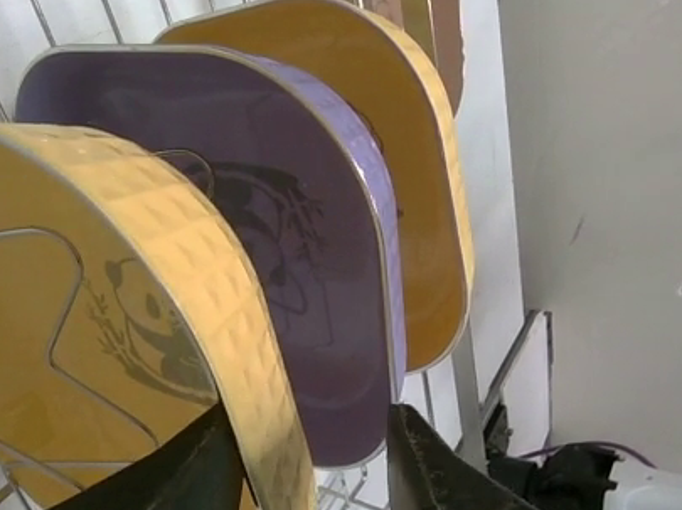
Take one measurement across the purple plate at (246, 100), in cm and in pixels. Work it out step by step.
Physical span ≈ 11.9 cm
Edge pixels: (125, 47), (404, 367)
Apparent span = sqrt((404 - 125)^2 + (367 - 47)^2) = 425 px
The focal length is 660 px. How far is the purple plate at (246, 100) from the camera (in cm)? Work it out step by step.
Distance from the camera = focal length * physical span / apparent span = 660 * 11.9 / 425 = 18.5 cm
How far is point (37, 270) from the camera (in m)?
0.185
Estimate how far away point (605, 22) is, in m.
0.723
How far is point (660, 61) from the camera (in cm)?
71.6
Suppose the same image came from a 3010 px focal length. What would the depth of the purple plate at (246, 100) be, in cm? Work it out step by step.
Distance from the camera = focal length * physical span / apparent span = 3010 * 11.9 / 425 = 84.3 cm
